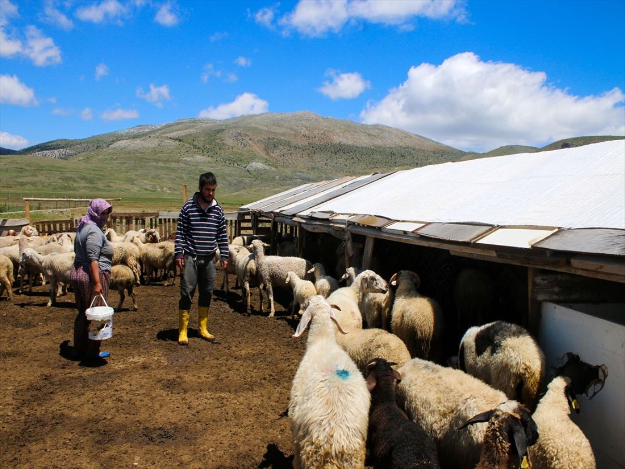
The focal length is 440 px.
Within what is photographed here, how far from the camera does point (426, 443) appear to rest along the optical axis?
3.43 m

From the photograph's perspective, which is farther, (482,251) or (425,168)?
(425,168)

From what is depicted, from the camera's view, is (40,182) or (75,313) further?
(40,182)

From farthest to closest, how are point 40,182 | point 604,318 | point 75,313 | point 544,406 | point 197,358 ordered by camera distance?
point 40,182, point 75,313, point 197,358, point 604,318, point 544,406

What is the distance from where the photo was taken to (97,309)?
5.88 m

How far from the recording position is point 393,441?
136 inches

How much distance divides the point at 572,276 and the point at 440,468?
2.53 m

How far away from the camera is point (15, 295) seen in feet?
35.8

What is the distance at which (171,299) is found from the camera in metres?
10.8

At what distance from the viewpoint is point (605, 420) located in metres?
3.78

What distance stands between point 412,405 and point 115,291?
32.4 feet

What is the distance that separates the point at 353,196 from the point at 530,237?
7405 mm

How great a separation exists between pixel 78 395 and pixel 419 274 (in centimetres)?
674

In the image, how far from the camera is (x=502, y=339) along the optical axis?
4480mm

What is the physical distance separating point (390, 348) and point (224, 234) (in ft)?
11.7

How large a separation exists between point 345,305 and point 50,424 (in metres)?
4.10

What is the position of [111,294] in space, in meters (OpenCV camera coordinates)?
(-5.12, 1.53, 11.21)

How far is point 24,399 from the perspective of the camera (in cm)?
526

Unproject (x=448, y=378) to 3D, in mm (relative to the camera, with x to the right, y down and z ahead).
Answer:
(1264, 1337, 4098)

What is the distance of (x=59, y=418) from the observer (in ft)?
16.0

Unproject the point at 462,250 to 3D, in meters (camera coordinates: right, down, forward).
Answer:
(1.81, 0.19, 5.30)

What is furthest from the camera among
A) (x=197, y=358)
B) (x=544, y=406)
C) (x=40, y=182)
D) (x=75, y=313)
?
(x=40, y=182)
